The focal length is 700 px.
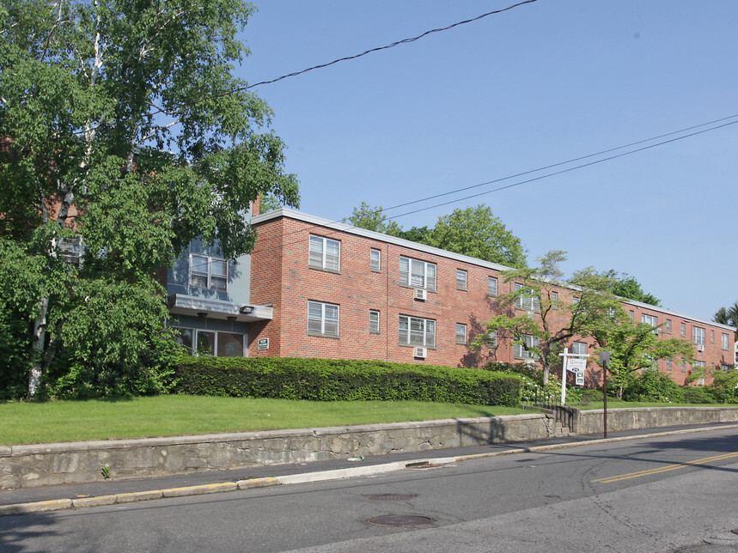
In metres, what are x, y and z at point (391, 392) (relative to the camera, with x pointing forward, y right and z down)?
(24.86, 0.80, 4.17)

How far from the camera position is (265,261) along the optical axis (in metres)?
28.3

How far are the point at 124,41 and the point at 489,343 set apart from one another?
948 inches

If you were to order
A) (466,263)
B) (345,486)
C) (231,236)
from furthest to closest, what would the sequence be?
(466,263), (231,236), (345,486)

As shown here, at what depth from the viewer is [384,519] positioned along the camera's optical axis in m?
8.82

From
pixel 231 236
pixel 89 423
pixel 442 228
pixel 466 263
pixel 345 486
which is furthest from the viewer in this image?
pixel 442 228

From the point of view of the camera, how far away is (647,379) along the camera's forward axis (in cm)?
4391

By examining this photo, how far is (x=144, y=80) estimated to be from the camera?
2048cm

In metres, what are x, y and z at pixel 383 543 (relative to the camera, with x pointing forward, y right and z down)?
(7.46, 0.16, 2.88)

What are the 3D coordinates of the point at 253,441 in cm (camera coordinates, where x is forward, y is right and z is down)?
(1465, -243, 350)

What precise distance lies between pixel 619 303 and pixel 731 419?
38.7ft

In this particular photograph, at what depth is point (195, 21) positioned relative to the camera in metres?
19.9

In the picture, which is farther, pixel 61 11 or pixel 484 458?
pixel 61 11

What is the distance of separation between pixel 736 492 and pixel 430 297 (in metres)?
23.0

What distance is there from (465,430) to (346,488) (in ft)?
30.1

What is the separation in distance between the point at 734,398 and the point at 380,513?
52.2 metres

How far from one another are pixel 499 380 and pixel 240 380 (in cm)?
1081

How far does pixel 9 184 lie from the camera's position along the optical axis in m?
19.7

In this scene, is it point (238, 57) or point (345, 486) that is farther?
point (238, 57)

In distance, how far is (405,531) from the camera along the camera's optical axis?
8.13m

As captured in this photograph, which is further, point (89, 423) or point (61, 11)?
point (61, 11)

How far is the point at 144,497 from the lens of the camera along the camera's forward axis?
10.8 meters

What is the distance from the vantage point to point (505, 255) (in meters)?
60.7
